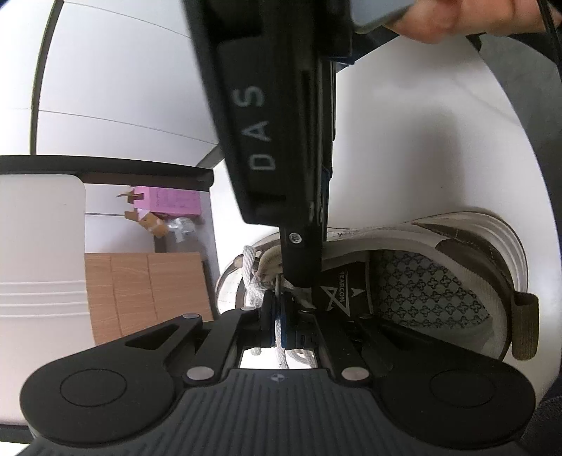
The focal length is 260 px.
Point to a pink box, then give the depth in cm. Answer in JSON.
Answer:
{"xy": [168, 201], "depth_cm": 102.8}

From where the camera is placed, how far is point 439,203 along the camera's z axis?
162 millimetres

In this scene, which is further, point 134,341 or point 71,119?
point 71,119

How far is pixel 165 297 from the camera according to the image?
877 mm

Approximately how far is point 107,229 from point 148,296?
0.613 m

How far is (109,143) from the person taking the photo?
712 millimetres

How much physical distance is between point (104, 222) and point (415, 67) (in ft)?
4.743

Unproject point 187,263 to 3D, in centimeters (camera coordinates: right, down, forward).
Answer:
(-35.4, 11.4, 99.3)

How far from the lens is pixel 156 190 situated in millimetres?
996

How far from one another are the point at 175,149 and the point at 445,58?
0.905m

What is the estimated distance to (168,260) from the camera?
94.0 cm

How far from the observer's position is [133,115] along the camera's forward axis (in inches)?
25.12

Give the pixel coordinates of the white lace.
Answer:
(278, 331)

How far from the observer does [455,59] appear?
140 millimetres

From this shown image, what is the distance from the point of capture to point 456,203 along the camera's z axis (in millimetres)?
153

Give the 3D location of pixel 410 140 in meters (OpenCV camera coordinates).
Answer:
(0.104, -0.073, 0.177)

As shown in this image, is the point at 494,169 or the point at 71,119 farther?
the point at 71,119

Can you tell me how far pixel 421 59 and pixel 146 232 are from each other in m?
1.432

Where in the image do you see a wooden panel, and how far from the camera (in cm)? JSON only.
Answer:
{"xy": [147, 288], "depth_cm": 83.9}

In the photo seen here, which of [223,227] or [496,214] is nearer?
[496,214]
